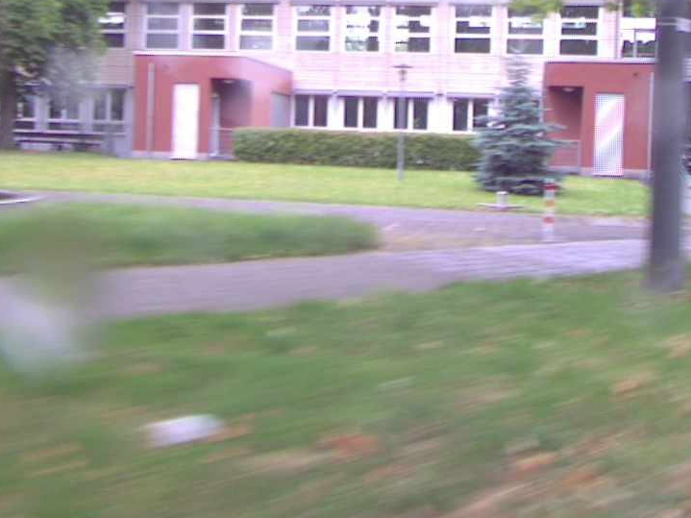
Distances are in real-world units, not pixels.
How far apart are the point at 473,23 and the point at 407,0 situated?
10.3 metres

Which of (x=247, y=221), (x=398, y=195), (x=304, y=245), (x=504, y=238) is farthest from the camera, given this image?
(x=398, y=195)

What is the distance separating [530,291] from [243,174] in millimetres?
18820

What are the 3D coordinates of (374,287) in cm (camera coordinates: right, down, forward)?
(25, 24, 859)

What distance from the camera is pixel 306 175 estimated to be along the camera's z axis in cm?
2734

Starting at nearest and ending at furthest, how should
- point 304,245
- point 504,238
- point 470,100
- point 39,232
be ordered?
point 39,232 → point 304,245 → point 504,238 → point 470,100

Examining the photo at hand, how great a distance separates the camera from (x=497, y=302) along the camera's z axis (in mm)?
8331

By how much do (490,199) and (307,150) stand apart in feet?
37.1

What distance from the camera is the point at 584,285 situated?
9.64 metres

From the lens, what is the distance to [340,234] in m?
11.9

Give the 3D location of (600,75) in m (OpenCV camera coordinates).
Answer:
(8.87, -6.16, 32.77)

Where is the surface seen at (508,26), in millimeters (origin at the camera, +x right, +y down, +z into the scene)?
(8743, -11981, 50132)

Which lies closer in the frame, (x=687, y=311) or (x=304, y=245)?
(x=687, y=311)

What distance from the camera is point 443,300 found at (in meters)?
8.27

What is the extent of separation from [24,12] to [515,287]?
2762 cm

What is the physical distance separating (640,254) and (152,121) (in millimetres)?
27748

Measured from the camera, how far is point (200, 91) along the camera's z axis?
35.6 m

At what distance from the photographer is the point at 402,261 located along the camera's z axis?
36.1 feet

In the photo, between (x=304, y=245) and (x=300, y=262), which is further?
(x=304, y=245)

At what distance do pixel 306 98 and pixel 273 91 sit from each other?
269 inches

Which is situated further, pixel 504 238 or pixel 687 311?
pixel 504 238

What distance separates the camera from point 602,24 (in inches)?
1575

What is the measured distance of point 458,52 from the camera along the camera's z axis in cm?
4121
